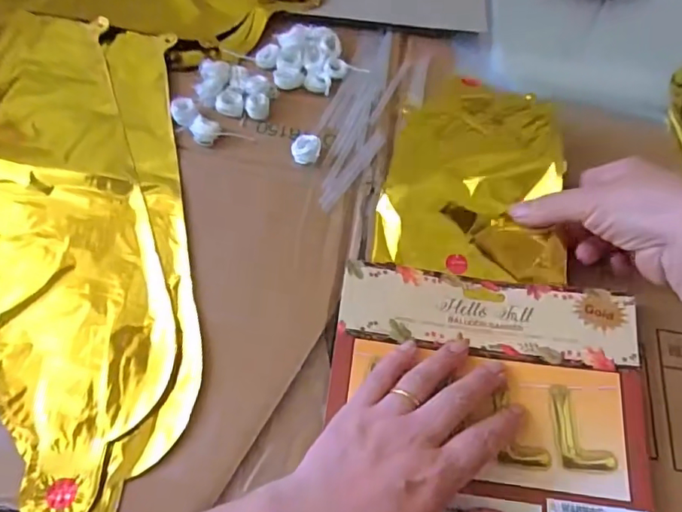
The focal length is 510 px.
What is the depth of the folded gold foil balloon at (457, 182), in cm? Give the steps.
Edges: (468, 79), (468, 277)
Actual size ≈ 14.8 cm
Apparent size = 277 - 79 = 198 px
Distance from the camera = focal length * actual size / apparent size = 510 * 14.8 / 198 = 38.1 cm
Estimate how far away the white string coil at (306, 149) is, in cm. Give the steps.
Edges: (305, 134), (305, 165)
Actual size ≈ 2.4 cm
Apparent size = 165 - 134 = 31 px
Distance from the camera = focal length * actual size / apparent size = 510 * 2.4 / 31 = 39.5 cm
